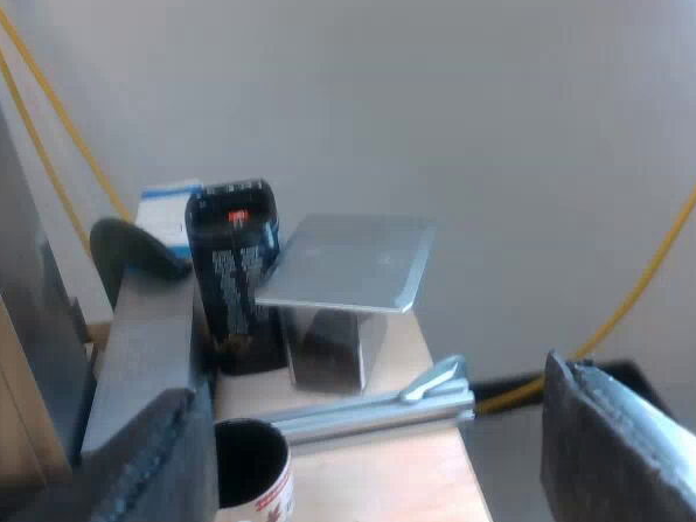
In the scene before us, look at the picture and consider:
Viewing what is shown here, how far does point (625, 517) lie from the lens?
88 mm

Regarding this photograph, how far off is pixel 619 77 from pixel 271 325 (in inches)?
32.24

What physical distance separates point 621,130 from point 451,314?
0.457 m

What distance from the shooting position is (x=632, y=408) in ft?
0.310

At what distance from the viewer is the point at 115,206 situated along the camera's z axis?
1121 millimetres

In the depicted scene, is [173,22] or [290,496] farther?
[173,22]

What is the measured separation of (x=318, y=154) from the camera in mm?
1170

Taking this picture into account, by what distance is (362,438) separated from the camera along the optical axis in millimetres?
621

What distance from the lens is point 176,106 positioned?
1.095 m

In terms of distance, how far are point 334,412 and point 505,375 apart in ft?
3.138

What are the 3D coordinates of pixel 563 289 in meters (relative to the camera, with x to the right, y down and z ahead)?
(0.429, 0.056, 1.416)

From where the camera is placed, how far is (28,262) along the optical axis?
523 mm

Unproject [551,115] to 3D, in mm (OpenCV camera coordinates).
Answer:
(344, -247, 1212)

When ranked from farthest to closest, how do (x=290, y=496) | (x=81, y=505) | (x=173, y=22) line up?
(x=173, y=22) → (x=290, y=496) → (x=81, y=505)

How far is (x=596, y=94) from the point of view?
120.4 cm

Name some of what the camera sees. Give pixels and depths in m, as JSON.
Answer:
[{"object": "black can", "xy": [232, 280], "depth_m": 0.655}, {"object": "small metal stand", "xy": [348, 269], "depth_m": 0.639}, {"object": "metal bar", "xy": [375, 408], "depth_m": 0.621}, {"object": "mug", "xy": [265, 496], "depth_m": 0.456}]

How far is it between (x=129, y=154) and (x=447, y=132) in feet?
1.680

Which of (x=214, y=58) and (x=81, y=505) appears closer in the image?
(x=81, y=505)
